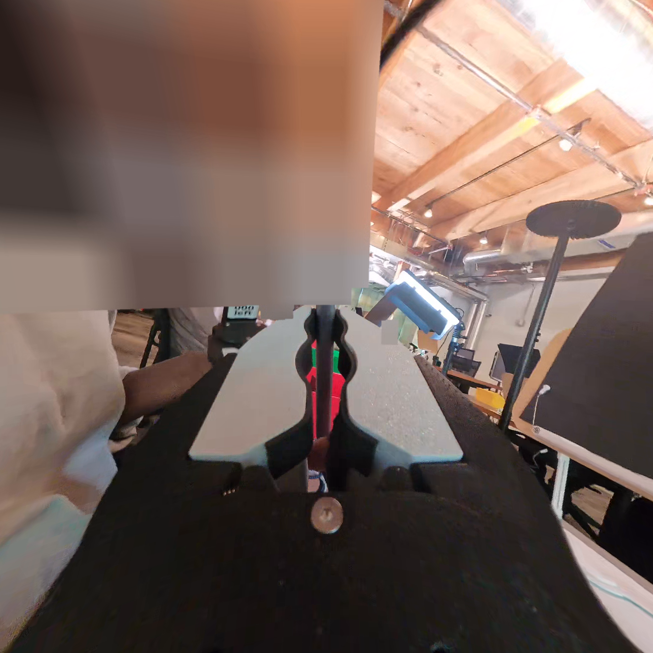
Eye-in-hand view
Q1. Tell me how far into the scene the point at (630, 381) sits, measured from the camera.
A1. The point at (630, 381) lies at roughly 0.418 m from the camera.

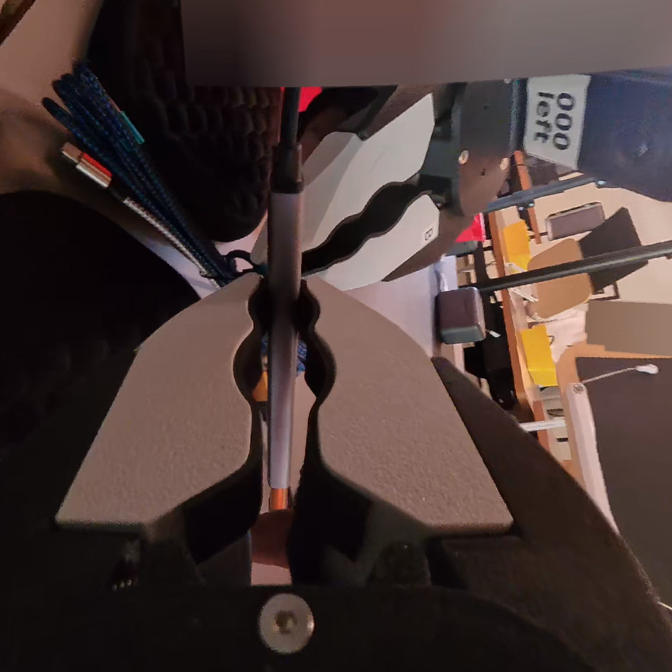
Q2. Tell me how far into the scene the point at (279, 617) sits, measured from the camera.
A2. The point at (279, 617) lies at roughly 0.054 m from the camera.

